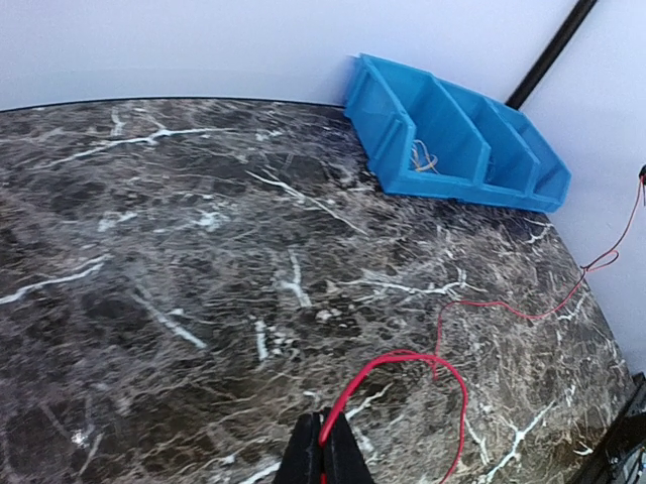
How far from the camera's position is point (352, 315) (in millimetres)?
357

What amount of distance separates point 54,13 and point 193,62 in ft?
0.759

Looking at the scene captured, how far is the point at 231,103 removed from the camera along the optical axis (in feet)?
1.645

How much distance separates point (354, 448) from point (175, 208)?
343 millimetres

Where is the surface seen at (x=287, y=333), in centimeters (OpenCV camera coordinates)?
(-2.6, 8.5, 32.2)

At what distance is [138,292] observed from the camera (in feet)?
0.965

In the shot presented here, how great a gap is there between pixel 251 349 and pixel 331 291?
0.355ft

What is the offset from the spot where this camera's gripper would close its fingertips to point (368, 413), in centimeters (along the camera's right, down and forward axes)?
(4.9, 10.7, 20.6)

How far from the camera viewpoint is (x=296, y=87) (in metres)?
0.565

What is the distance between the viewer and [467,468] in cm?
28.8

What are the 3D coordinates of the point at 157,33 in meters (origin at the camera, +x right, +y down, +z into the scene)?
(-0.224, -0.300, 0.397)

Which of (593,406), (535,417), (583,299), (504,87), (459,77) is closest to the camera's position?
(535,417)

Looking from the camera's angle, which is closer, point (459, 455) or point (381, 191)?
point (459, 455)

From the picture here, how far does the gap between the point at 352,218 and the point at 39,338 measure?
1.236ft

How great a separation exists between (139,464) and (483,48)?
0.853m

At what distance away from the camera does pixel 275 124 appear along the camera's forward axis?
1.647 ft

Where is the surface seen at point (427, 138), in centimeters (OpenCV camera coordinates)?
(19.9, -18.6, 57.2)

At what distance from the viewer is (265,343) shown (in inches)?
12.18

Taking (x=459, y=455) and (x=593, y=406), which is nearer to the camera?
(x=459, y=455)

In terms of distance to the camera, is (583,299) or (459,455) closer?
(459,455)

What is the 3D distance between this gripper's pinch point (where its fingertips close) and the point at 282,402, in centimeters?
21.0

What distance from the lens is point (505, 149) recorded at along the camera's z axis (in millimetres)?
575

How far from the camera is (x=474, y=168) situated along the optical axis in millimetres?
474

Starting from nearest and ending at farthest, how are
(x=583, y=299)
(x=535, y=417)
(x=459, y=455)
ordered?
(x=459, y=455) < (x=535, y=417) < (x=583, y=299)

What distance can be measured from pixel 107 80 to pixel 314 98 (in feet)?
1.184

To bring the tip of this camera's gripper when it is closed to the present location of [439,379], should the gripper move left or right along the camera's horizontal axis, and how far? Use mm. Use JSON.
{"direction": "right", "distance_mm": 134}

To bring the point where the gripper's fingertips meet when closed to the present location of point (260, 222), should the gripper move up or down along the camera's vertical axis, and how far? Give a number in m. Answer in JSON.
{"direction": "up", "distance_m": 0.078}
